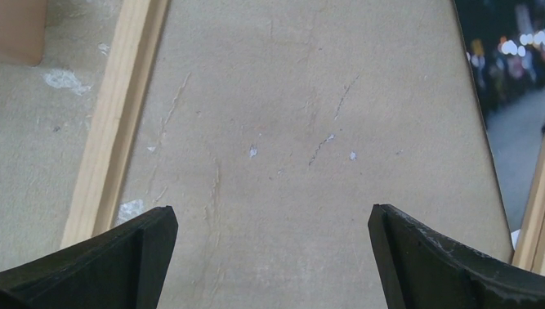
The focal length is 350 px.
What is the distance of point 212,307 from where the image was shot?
0.237 m

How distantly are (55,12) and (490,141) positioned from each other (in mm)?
309

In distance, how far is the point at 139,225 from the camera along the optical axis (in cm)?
11.8

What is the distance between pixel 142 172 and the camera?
0.226 meters

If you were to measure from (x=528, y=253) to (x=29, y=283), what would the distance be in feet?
1.068

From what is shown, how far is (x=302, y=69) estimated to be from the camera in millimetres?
239

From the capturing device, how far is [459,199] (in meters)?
0.262

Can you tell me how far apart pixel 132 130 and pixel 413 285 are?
18.6cm

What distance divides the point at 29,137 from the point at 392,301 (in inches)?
8.54

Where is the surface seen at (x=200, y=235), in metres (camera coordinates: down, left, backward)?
(0.053, 0.047, -0.233)

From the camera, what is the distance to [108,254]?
0.314ft

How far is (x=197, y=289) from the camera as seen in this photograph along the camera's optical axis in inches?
9.23

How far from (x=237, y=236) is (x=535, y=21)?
0.280 metres

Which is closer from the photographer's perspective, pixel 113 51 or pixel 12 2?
pixel 12 2

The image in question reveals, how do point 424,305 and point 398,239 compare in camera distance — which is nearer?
point 424,305

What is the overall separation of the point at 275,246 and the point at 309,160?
63mm

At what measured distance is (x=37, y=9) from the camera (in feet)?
0.664

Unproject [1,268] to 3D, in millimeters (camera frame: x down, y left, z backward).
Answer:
(68, 160, -215)

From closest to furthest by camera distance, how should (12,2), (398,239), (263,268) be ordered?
(398,239) < (12,2) < (263,268)

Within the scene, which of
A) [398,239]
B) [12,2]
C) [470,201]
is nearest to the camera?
[398,239]

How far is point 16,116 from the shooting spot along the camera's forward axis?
21.3 centimetres

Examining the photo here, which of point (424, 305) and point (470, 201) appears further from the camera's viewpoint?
point (470, 201)

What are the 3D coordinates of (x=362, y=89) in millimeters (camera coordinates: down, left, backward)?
(-46, -64, -246)
